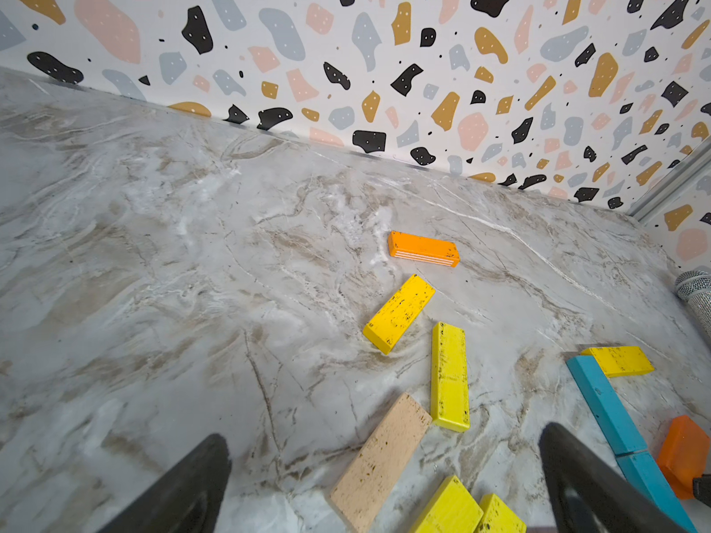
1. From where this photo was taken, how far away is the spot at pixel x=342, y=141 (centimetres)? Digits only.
48.9
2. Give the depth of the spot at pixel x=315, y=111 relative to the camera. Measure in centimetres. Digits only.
45.2
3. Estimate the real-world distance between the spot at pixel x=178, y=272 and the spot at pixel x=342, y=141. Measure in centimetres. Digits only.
32.2
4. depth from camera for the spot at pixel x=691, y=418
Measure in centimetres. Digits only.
31.6
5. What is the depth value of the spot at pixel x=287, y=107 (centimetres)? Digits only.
44.5
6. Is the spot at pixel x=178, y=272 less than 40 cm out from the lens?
yes
